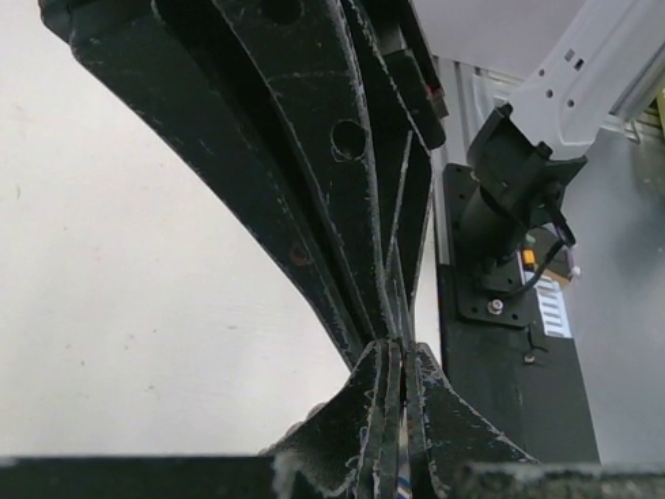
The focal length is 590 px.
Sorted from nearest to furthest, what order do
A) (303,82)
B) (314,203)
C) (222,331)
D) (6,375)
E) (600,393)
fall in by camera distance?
(303,82) → (314,203) → (6,375) → (222,331) → (600,393)

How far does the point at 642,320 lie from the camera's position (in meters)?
0.556

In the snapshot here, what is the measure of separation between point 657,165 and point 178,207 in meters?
0.601

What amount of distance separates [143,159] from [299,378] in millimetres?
243

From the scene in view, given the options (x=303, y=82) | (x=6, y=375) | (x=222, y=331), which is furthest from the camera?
(x=222, y=331)

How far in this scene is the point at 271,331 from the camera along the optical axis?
0.461 m

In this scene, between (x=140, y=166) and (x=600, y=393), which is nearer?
(x=600, y=393)

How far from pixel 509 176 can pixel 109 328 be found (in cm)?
32.6

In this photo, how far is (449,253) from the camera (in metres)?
0.552

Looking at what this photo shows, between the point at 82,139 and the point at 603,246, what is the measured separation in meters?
0.518

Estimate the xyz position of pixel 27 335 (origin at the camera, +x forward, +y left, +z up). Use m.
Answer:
(0.421, 0.203, -0.058)

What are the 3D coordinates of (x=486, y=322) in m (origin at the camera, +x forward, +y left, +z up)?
(0.504, -0.135, -0.064)

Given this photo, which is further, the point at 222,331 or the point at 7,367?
the point at 222,331

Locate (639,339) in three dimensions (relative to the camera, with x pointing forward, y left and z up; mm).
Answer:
(539, -300, -87)

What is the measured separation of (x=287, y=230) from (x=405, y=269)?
1.90 inches

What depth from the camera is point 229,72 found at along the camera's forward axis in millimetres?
133

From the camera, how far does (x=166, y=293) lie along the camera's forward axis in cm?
46.3

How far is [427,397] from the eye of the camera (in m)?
0.100

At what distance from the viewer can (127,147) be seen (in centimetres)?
54.5

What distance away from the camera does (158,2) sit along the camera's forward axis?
0.120 meters

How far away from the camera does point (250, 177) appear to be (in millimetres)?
145

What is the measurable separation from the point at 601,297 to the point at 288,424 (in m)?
0.343

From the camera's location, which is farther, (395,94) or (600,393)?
(600,393)
